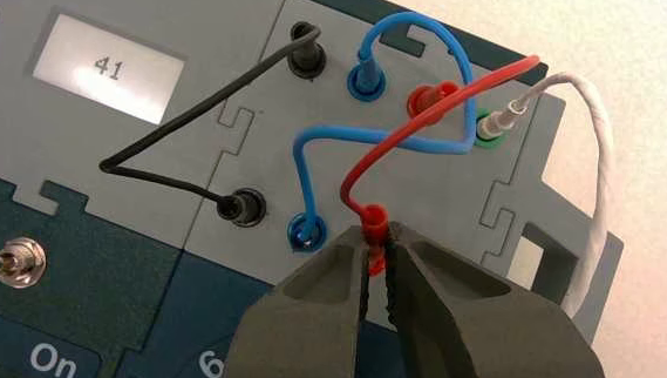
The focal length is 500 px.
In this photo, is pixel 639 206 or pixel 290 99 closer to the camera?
pixel 290 99

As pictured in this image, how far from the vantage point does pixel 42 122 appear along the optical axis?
18.1cm

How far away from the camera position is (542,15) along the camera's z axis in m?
0.275

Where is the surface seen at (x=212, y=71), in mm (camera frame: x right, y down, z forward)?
(-44, -43, 181)

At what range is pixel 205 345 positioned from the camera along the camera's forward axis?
0.181m

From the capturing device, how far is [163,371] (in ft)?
0.592

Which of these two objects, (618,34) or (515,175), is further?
(618,34)

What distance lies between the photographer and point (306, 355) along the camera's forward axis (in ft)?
0.243

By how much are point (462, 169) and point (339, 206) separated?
4.7cm

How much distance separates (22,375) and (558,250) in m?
0.197

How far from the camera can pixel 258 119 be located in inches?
7.13

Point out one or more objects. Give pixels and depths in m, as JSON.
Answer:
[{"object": "display", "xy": [109, 67], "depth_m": 0.182}, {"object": "grey socket panel", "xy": [263, 155], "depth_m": 0.181}]

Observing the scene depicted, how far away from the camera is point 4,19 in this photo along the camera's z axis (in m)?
0.181

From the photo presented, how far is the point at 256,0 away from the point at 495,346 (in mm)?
151

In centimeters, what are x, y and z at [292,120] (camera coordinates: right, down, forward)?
(-1.5, -2.5, 18.1)

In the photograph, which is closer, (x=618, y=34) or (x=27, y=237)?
(x=27, y=237)

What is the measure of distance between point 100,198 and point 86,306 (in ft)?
0.125

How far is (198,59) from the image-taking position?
0.595 feet
